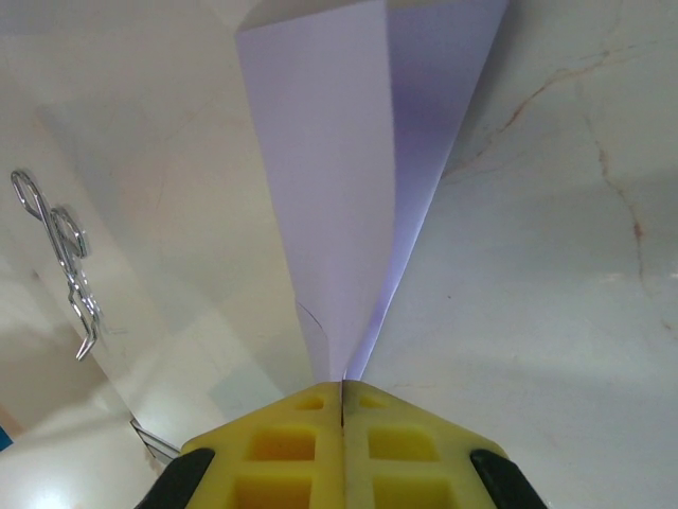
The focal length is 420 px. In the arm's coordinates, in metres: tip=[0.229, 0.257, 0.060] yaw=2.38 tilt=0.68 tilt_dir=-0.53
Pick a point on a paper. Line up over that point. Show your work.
Paper: pixel (361, 87)
Where the gripper would land: (443, 294)
Gap right in the image ≈ -0.030 m
Gap up in the image ≈ 0.056 m
Image right, in the arm's axes = (cos(yaw), sin(yaw)) = (cos(2.38), sin(2.38)) = (-0.724, 0.690)
Image up, in the arm's axes = (-sin(yaw), cos(yaw)) = (-0.690, -0.724)
Move = gap right × image right + gap up × image up = -0.030 × (-0.724, 0.690) + 0.056 × (-0.690, -0.724) = (-0.017, -0.061) m
Goal = tip + move = (0.229, 0.257) + (-0.017, -0.061) = (0.212, 0.196) m
Length of the move = √((-0.017)² + (-0.061)²) = 0.063 m
Lined up before moving (within 0.02 m)? 0.063 ≥ 0.02, so no
